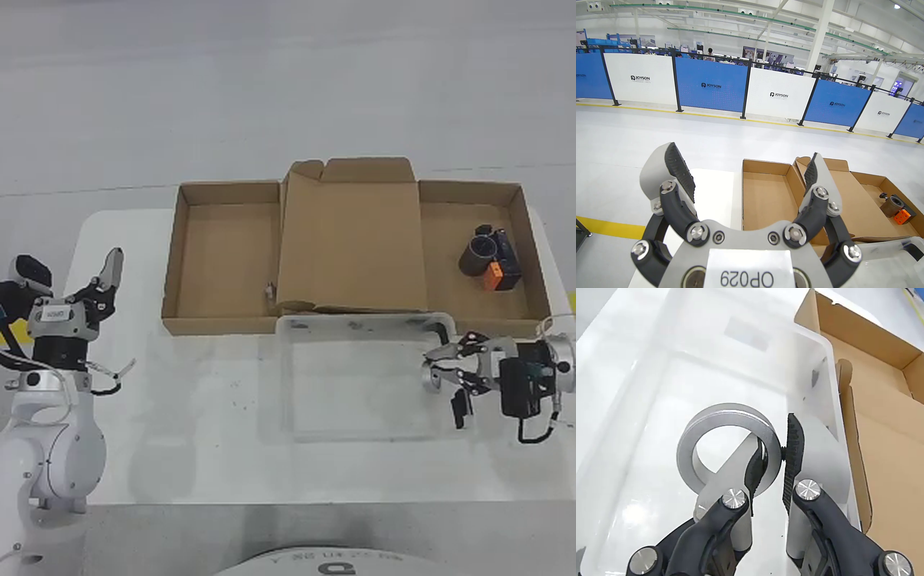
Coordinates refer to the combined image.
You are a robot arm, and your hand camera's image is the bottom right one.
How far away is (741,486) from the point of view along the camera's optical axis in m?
0.097

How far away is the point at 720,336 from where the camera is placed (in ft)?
1.141

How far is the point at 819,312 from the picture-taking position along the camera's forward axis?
50.3cm

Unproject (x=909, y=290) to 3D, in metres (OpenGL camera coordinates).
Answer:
(2.520, 2.268, -3.782)

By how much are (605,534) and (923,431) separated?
42.5cm

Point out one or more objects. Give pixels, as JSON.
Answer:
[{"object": "metal ring", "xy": [723, 416]}]

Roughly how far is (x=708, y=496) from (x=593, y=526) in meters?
0.166

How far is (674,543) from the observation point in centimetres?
8.5

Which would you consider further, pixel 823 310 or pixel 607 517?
pixel 823 310

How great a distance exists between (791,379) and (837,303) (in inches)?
9.05

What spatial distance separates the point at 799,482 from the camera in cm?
9.4

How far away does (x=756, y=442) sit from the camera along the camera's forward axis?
4.82 inches

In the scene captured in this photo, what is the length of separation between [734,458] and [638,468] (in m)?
0.174

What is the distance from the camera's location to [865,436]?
31.4cm

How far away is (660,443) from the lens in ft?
0.900

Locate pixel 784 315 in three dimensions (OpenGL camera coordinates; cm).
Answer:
(6.2, 22.8, -50.5)

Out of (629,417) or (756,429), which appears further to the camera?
(629,417)

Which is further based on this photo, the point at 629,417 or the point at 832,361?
the point at 832,361
